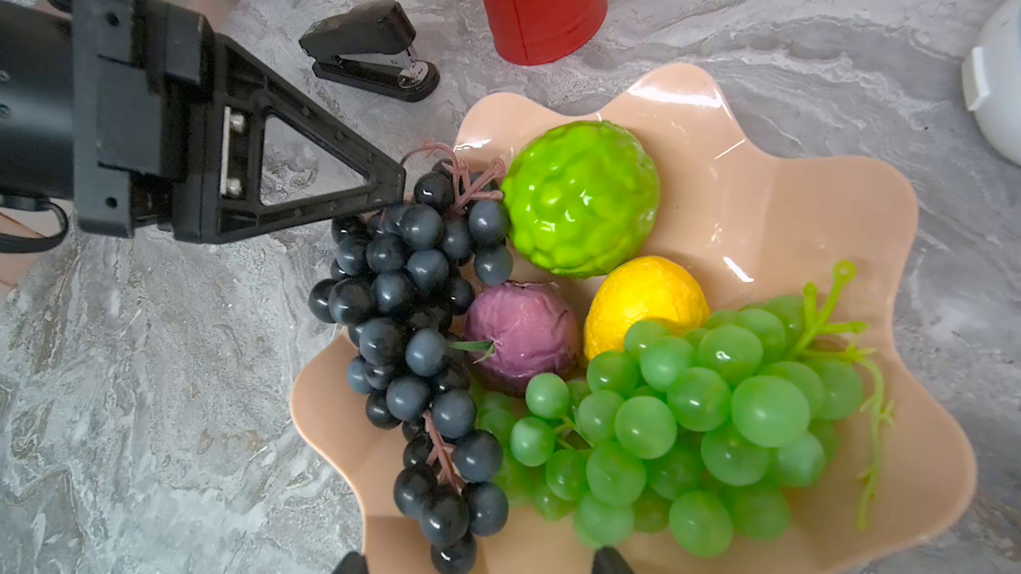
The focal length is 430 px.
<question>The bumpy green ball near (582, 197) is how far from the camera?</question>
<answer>About 17.8 centimetres.</answer>
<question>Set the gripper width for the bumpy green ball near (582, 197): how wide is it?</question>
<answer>About 6.7 centimetres.</answer>
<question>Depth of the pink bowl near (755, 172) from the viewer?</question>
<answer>About 19.0 centimetres.</answer>
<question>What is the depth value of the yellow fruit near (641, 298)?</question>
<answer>About 17.9 centimetres.</answer>
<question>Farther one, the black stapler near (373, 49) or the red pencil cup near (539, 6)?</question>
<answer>The black stapler.</answer>
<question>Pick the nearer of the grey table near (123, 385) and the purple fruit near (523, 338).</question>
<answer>The purple fruit.</answer>
